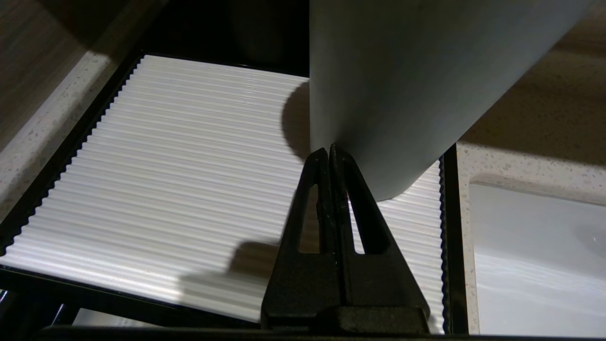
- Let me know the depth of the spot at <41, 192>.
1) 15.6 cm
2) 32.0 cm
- 1) 15.6 cm
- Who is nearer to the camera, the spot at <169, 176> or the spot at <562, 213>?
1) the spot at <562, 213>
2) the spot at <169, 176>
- 2) the spot at <169, 176>
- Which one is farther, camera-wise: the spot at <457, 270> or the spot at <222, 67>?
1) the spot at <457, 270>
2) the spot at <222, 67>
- 2) the spot at <222, 67>
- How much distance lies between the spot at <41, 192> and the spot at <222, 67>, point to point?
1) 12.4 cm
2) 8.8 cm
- 1) 12.4 cm
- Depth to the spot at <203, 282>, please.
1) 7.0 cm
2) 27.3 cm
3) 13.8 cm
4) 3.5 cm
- 3) 13.8 cm
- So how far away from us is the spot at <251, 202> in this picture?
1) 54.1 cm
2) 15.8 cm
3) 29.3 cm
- 2) 15.8 cm
